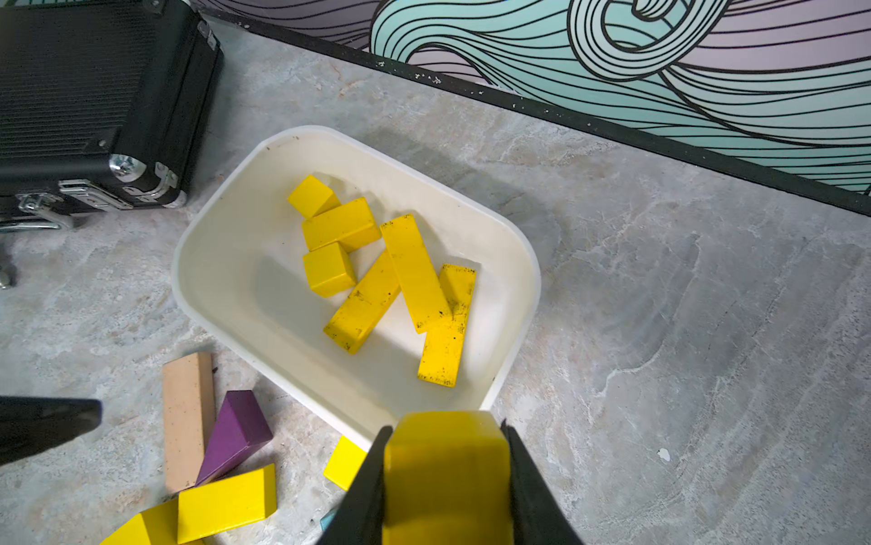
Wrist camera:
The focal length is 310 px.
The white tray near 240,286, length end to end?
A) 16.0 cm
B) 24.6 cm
B
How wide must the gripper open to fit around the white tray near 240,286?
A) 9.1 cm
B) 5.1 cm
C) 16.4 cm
C
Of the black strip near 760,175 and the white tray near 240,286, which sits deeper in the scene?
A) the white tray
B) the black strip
B
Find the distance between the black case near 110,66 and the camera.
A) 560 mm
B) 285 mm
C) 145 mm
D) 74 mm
B
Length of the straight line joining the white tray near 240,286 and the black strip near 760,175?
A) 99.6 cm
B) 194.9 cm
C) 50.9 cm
C
